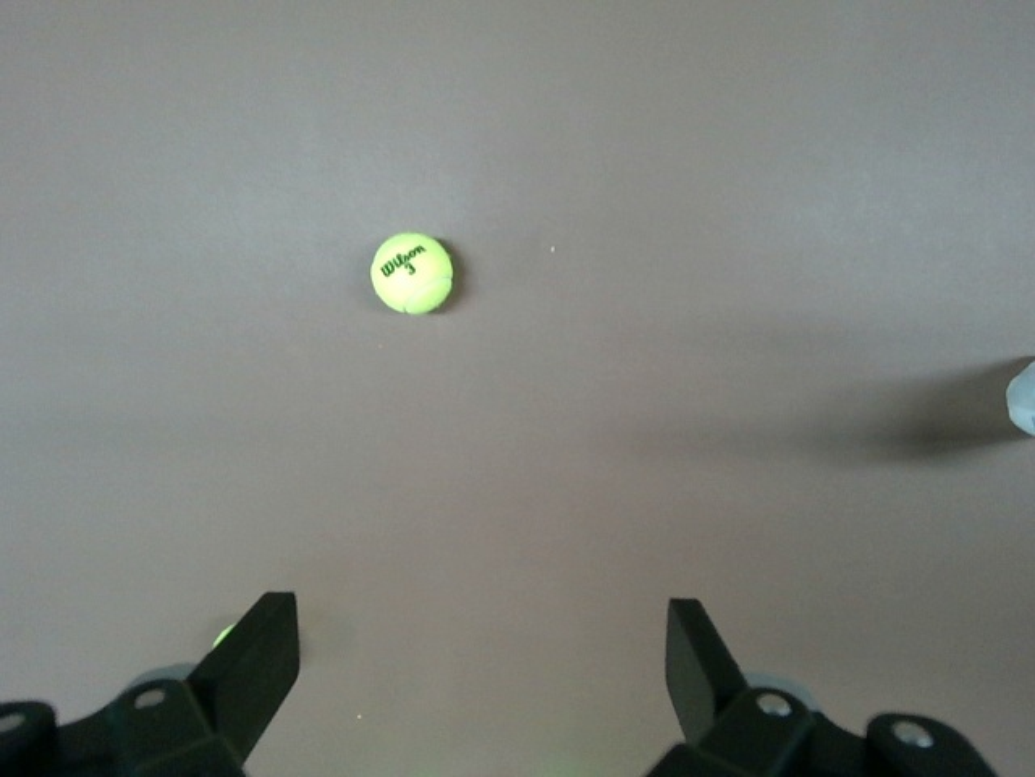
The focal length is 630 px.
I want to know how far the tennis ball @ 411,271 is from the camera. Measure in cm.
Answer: 51.6
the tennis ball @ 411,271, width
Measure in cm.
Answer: 6.7
